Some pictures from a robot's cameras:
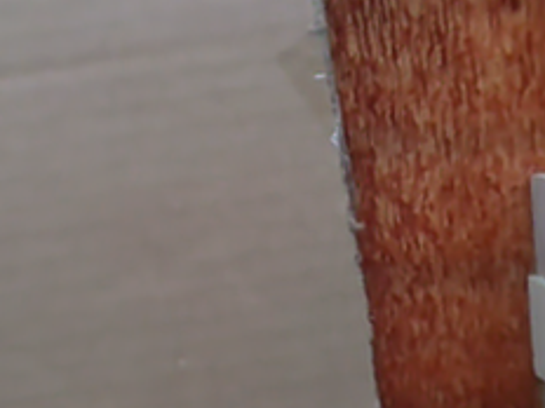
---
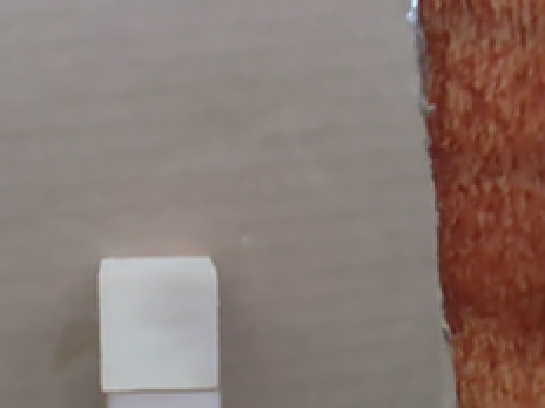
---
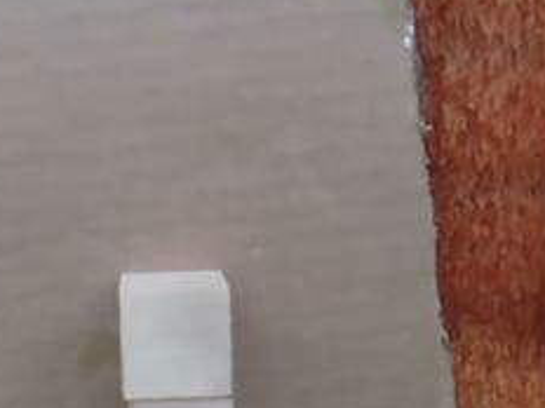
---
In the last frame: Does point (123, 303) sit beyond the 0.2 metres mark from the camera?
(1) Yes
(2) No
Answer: 1
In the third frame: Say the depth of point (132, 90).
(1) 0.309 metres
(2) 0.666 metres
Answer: 1
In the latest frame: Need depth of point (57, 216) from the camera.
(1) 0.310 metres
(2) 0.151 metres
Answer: 1
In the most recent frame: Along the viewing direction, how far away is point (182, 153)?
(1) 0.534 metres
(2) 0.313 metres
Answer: 2
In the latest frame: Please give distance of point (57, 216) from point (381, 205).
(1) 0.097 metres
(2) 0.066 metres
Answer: 1
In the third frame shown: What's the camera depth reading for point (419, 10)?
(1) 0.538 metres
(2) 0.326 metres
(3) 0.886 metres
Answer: 2
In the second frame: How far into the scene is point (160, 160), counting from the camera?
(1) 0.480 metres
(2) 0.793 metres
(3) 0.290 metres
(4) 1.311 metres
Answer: 3
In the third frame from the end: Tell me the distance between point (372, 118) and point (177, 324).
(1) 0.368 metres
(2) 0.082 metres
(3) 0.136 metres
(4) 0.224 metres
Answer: 2
